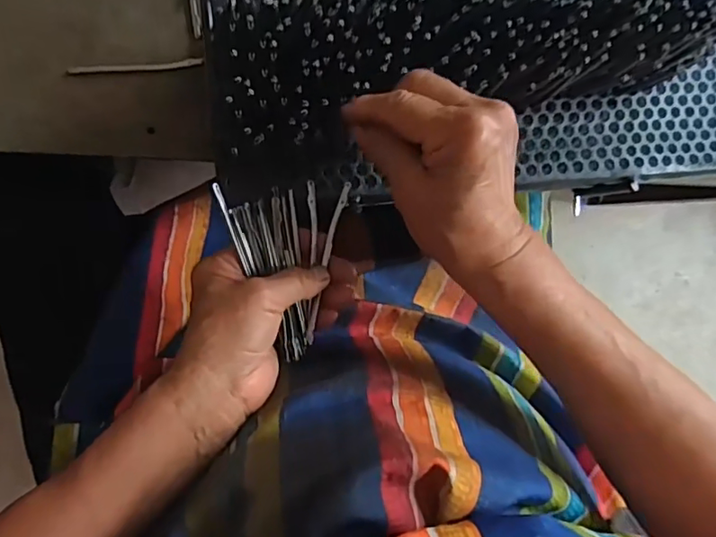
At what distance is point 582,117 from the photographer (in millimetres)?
424

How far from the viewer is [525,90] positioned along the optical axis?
0.36 m

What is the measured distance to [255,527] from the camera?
0.24 metres

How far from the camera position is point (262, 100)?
33.0 cm

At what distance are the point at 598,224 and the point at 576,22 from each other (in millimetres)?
806

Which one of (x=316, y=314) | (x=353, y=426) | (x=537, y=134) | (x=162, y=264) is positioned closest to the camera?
(x=353, y=426)

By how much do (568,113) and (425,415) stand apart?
0.825 feet

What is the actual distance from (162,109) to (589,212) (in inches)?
35.18

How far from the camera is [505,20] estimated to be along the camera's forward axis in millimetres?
359

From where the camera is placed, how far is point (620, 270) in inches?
44.29

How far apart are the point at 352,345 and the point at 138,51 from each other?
0.931 feet

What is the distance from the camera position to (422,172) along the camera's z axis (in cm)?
30.0

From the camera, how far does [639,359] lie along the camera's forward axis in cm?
31.5

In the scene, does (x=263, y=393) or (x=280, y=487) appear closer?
(x=280, y=487)

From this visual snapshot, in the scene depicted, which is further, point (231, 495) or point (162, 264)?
point (162, 264)

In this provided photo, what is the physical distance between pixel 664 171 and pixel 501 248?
0.20 meters

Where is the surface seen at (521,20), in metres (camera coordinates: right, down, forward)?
(0.099, -0.153, 0.361)

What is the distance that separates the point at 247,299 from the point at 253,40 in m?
0.15

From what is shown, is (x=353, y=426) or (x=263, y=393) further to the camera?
(x=263, y=393)

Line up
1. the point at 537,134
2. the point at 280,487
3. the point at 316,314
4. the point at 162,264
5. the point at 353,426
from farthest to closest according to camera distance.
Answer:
the point at 162,264, the point at 537,134, the point at 316,314, the point at 353,426, the point at 280,487

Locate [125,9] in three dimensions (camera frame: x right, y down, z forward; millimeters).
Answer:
(-185, -204, 424)

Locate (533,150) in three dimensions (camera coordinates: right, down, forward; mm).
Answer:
(124, -84, 416)

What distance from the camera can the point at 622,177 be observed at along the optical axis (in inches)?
16.90
